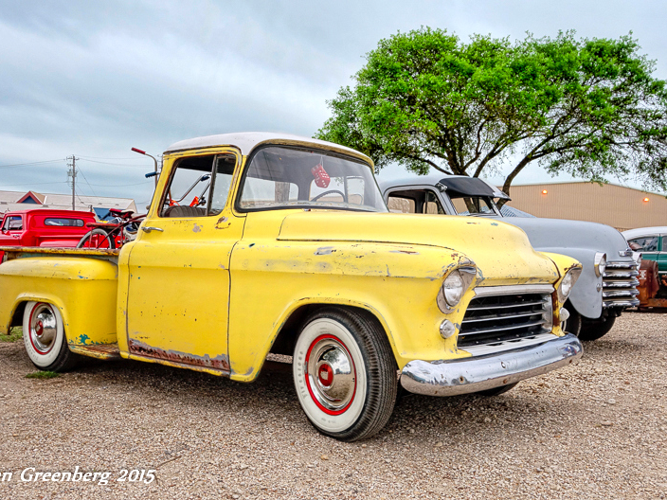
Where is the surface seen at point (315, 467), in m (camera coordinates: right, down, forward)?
(-0.10, 1.12, 2.93)

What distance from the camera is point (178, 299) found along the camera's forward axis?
12.9 ft

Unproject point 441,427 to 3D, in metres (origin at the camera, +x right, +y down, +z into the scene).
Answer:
(0.67, 1.11, 3.58)

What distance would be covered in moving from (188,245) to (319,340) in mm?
1266

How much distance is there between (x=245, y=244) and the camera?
3.67 metres

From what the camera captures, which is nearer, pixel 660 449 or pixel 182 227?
pixel 660 449

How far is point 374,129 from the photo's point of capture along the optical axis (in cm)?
1833

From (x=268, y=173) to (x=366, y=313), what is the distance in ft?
4.55

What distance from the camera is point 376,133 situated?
18.3 metres

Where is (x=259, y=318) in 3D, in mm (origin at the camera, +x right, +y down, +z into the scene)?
(-459, 423, 3492)

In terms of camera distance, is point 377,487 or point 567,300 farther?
point 567,300

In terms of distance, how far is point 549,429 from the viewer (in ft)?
11.9

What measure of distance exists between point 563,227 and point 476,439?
4.23 meters

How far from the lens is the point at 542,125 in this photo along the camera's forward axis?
709 inches

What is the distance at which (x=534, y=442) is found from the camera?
338 centimetres

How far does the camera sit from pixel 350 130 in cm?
2084

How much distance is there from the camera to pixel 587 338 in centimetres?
722

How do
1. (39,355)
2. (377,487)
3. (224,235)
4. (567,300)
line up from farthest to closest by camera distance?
1. (567,300)
2. (39,355)
3. (224,235)
4. (377,487)

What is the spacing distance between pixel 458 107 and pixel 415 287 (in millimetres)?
16740

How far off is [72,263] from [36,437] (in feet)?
5.67

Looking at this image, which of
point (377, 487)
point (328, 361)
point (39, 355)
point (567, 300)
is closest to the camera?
point (377, 487)

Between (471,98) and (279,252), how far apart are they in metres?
15.9

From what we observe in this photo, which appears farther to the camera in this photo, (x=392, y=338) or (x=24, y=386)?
(x=24, y=386)
